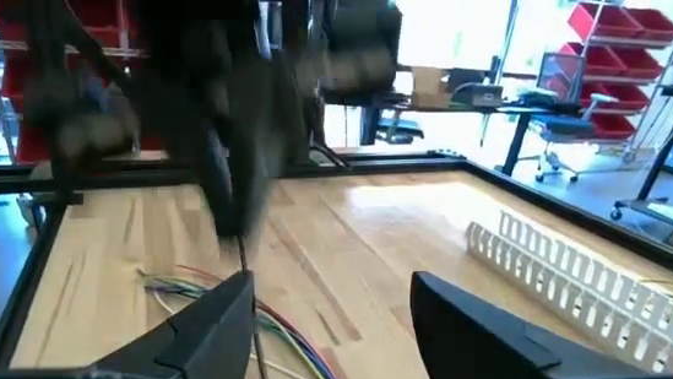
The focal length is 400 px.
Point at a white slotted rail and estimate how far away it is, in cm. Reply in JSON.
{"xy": [631, 319], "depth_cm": 32.8}
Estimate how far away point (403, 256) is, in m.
0.481
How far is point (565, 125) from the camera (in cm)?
334.6
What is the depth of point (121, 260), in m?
0.431
